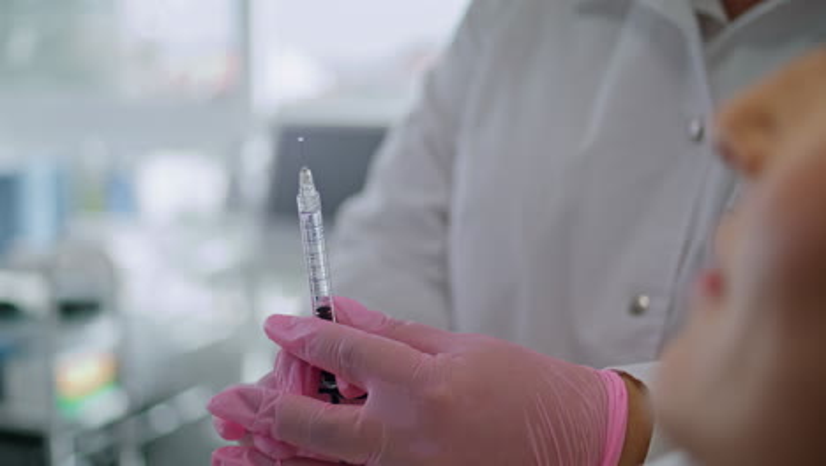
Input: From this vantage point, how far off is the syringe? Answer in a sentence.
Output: The depth of the syringe is 49.5 centimeters.
